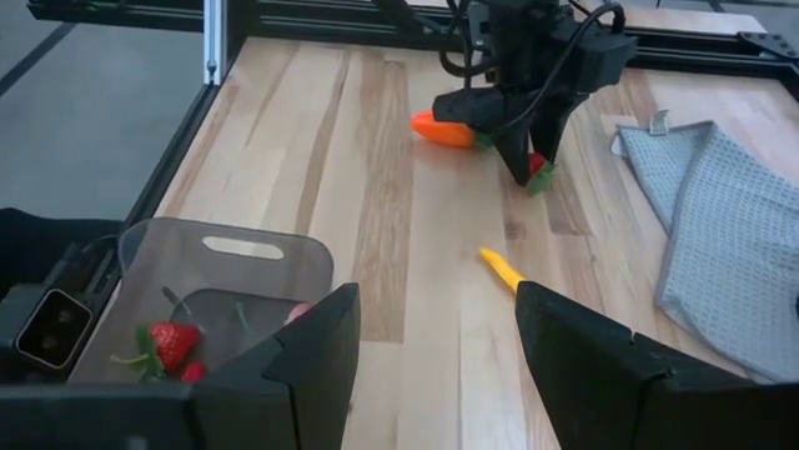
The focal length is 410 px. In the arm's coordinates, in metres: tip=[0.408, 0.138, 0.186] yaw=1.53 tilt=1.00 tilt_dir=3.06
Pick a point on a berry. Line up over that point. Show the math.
Berry: at (537, 169)
Where the gripper would land: (395, 433)
Gap right in the image: about 0.130 m
Gap up in the image: about 0.224 m
Image right, in the arm's axes = (cos(yaw), sin(yaw)) = (cos(1.53), sin(1.53)) = (0.041, 0.999)
Image up, in the arm's axes = (-sin(yaw), cos(yaw)) = (-0.999, 0.041)
Move = gap right * image right + gap up * image up = 0.130 * (0.041, 0.999) + 0.224 * (-0.999, 0.041) = (-0.218, 0.139) m
Target = tip + move = (0.408, 0.138) + (-0.218, 0.139) = (0.190, 0.277) m
Distance to move = sqrt((-0.218)^2 + 0.139^2) = 0.259 m
Lined up to begin with (within 0.02 m)? 0.259 >= 0.02, so no
